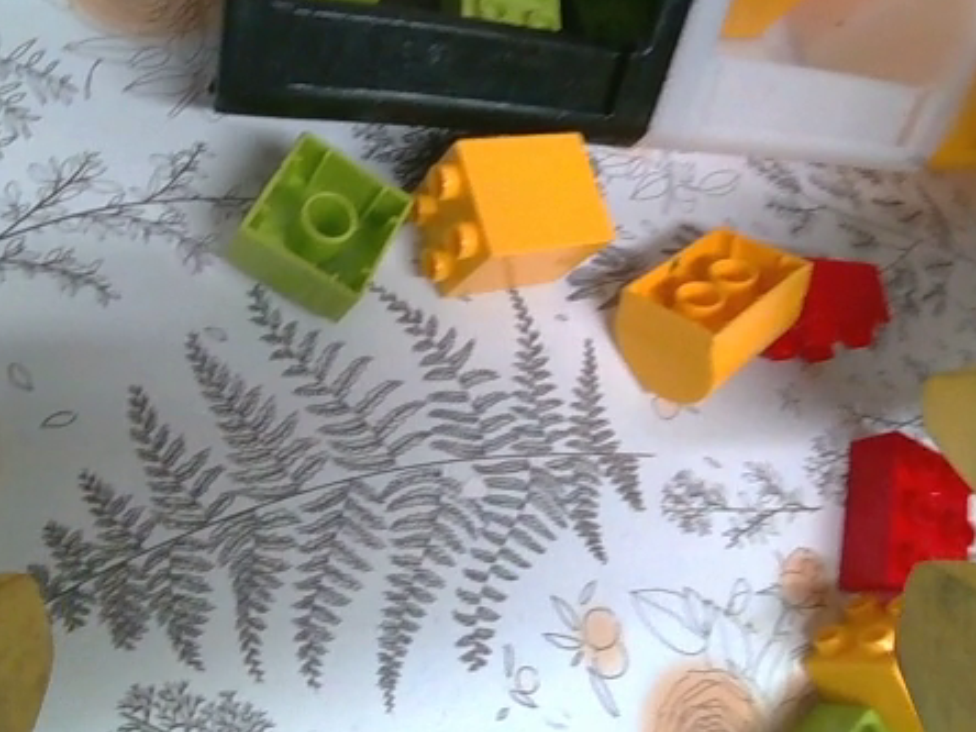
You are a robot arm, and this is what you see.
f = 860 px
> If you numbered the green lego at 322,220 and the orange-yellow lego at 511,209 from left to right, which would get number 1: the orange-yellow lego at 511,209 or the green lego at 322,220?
The green lego
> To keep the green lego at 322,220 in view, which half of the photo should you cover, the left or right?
Right
